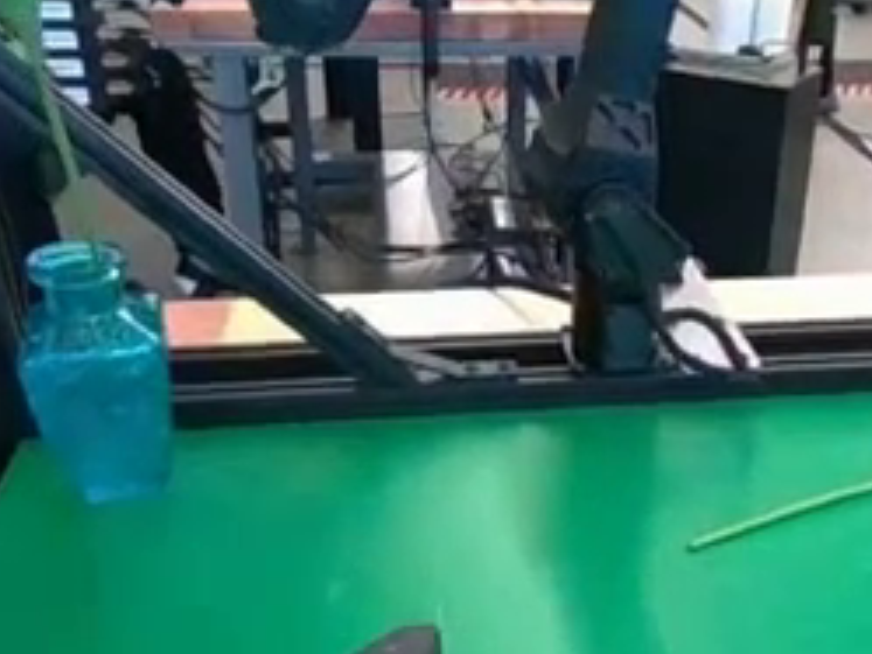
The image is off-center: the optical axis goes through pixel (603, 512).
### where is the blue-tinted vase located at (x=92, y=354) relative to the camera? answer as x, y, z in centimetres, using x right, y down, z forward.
[-24.5, -6.9, 54.7]

